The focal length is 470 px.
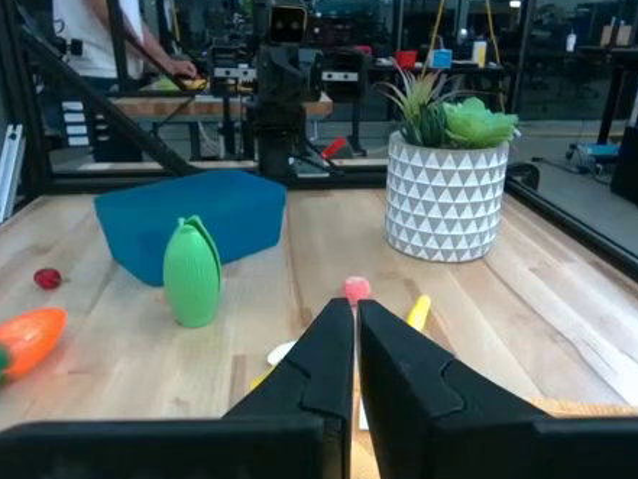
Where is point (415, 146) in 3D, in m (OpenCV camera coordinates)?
(0.101, -0.096, 0.489)

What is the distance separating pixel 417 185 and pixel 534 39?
4.917 meters

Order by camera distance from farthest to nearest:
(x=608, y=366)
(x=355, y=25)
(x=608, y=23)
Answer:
(x=355, y=25) > (x=608, y=23) > (x=608, y=366)

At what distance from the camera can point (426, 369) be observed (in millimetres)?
71

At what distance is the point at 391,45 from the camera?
446.0 centimetres

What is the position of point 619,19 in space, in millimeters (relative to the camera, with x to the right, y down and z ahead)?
(2210, -1613, 3403)

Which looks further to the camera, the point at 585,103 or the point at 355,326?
the point at 585,103

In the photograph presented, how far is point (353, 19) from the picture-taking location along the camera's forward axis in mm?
4344

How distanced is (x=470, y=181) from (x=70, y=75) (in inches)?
21.67

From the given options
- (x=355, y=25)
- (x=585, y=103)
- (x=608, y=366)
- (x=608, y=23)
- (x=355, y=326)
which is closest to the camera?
(x=355, y=326)

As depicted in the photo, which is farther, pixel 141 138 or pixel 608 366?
pixel 141 138

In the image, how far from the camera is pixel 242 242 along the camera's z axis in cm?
51.4

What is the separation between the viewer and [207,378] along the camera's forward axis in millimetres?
342

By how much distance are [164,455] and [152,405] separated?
314 millimetres

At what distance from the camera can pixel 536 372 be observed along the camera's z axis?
35.0 centimetres

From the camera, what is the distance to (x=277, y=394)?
6.3 cm

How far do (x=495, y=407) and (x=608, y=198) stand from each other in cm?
367.6

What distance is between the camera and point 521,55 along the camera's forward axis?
4539 millimetres

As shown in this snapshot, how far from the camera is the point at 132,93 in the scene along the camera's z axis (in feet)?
5.833

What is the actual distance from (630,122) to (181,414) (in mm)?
4358

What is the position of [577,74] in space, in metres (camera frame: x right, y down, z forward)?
(2.588, -1.647, 4.648)

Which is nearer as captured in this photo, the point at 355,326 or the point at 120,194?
the point at 355,326

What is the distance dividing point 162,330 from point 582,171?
160.61 inches
